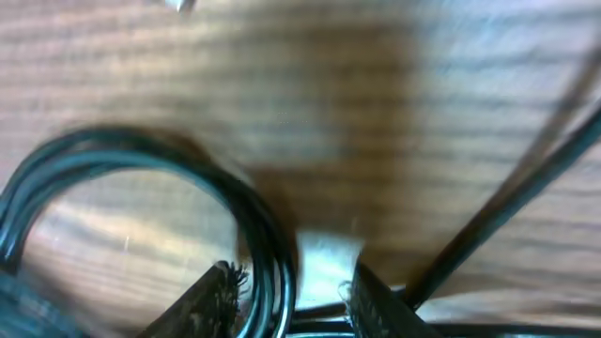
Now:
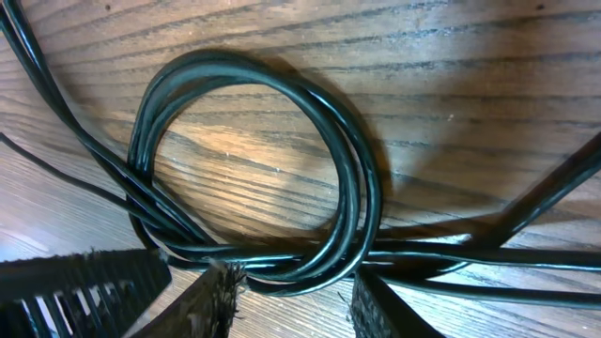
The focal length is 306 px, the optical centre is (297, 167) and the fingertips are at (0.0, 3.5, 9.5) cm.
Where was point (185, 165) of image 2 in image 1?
[68, 253]
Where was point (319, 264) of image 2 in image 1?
out of view
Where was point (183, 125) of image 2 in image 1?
[68, 208]
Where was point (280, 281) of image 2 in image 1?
out of view
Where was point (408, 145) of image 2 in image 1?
[317, 242]
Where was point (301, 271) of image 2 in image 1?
out of view
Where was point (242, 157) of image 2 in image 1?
[143, 249]
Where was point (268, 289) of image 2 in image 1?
out of view
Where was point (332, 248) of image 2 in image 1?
[248, 335]
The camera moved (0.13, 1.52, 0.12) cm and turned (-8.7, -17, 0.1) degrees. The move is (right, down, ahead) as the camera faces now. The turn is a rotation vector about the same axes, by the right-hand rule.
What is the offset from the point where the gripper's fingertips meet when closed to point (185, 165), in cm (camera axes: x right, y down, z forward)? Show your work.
In image 1: (68, 253)
Lens distortion: small
Without the rotation = (68, 253) rotated by (8.7, 17, -0.1) degrees = (191, 196)
Disparity in y = 196 - 165 = 31 px
Pixels from centre = 196 - 167 = 29 px
Depth = (focal length × move down - pixels from centre × move ahead) / disparity = (306 × 1.52 - 29 × 0.12) / 31 = (465.12 - 3.48) / 31 = 461.64 / 31 = 14.9 cm
Right of the camera = (x - centre x) × depth / focal length = (185 - 297) × 14.9 / 306 = -5.5 cm
Down from the camera = (y - centre y) × depth / focal length = (165 - 167) × 14.9 / 306 = -0.1 cm
From the fingertips = (right, down, depth) - fingertips = (-5.5, -0.1, 14.9) - (0.0, 3.5, 9.5) = (-5.5, -3.6, 5.4) cm
Between the fingers? no
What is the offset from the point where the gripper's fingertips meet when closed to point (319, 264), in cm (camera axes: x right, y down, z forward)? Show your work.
In image 1: out of view, so can't triangulate
Depth by eye ≈ 11.8 cm
Right of the camera = (x - centre x) × depth / focal length = (319 - 297) × 11.8 / 306 = 0.8 cm
Down from the camera = (y - centre y) × depth / focal length = (264 - 167) × 11.8 / 306 = 3.7 cm
From the fingertips = (right, down, depth) - fingertips = (0.8, 3.7, 11.8) - (0.0, 3.5, 9.5) = (0.8, 0.2, 2.3) cm
Between the fingers? no
